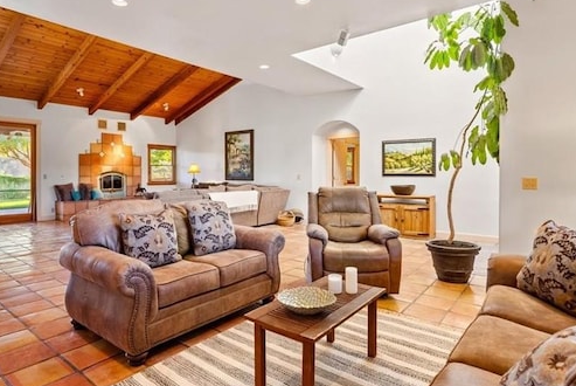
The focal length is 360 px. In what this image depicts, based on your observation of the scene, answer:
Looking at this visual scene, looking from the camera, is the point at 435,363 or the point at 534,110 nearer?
the point at 435,363

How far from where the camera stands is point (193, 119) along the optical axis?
10.6m

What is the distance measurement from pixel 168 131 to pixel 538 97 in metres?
9.81

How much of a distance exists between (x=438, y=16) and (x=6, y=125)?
8.74 m

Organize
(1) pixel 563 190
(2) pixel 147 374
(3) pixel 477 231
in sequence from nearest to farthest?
(2) pixel 147 374 → (1) pixel 563 190 → (3) pixel 477 231

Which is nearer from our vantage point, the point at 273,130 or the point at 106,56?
the point at 106,56

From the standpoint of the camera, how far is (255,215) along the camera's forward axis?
7365 millimetres

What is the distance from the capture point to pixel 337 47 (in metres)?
5.54

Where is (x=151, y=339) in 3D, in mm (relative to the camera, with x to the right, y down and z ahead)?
(-871, 928, 2231)

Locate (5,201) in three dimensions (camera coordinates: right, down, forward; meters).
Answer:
(-6.36, 0.19, 7.64)

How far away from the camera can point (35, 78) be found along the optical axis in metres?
7.19

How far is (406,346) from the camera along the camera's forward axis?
2.53m

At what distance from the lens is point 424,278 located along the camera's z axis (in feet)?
13.5

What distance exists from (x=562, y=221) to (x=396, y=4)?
248 cm

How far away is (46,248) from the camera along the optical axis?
17.5 feet

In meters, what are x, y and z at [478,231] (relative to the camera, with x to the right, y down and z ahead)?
(3.20, 0.64, 6.26)

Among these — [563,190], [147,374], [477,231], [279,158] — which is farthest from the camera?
[279,158]

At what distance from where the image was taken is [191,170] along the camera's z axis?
1011 cm

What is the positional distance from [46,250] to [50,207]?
3.83m

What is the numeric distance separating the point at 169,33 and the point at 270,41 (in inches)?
47.8

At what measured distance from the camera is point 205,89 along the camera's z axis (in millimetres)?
9807

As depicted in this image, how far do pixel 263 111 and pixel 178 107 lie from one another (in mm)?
3134
